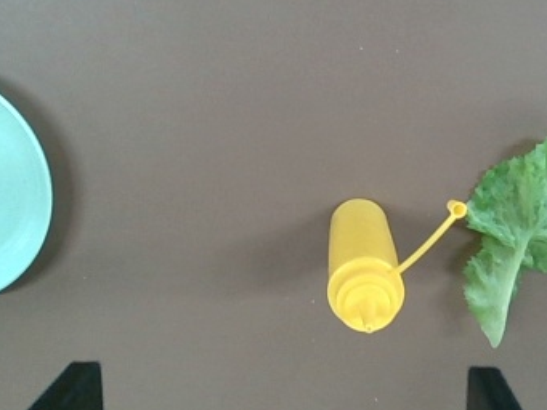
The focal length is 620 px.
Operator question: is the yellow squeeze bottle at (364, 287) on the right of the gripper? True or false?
True.

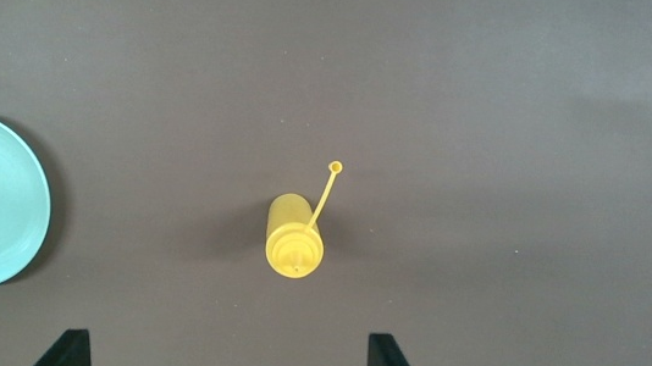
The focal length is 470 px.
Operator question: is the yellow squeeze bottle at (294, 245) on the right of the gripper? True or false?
True.

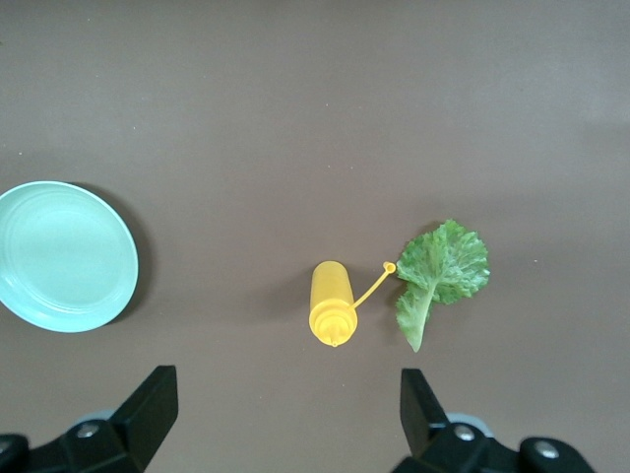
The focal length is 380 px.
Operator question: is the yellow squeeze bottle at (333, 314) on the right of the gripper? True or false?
True.

